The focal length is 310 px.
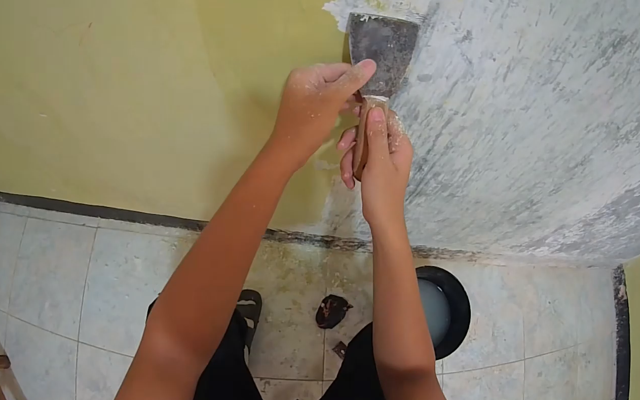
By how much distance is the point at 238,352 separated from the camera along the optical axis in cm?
42.7

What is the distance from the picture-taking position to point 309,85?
0.302 meters

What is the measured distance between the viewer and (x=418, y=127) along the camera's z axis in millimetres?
443

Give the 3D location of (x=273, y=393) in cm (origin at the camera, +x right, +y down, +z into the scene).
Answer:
(-13.0, 53.9, 74.1)

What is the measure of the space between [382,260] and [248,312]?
0.544 m

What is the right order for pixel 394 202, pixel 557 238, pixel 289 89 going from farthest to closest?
pixel 557 238 > pixel 394 202 > pixel 289 89

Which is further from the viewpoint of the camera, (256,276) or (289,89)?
(256,276)

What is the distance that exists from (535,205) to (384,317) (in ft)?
1.677

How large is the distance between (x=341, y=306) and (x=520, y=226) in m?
0.556

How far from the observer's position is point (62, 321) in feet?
2.329

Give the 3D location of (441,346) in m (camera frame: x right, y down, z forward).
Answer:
(0.313, 0.371, 0.688)

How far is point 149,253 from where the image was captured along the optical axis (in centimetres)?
85.7

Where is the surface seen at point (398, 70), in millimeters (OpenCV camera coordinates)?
(87, -144, 316)

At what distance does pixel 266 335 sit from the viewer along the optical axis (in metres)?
0.821

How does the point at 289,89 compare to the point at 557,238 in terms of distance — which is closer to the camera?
the point at 289,89

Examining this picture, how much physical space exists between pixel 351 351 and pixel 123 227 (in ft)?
2.657

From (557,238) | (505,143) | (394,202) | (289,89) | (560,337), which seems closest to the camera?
(289,89)

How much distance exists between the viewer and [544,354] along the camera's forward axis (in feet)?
2.881

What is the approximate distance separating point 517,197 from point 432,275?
0.968 ft

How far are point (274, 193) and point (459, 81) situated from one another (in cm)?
27.4

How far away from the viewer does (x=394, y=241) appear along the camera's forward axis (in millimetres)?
358

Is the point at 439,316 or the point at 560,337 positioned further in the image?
the point at 560,337

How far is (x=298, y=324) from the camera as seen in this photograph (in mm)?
849
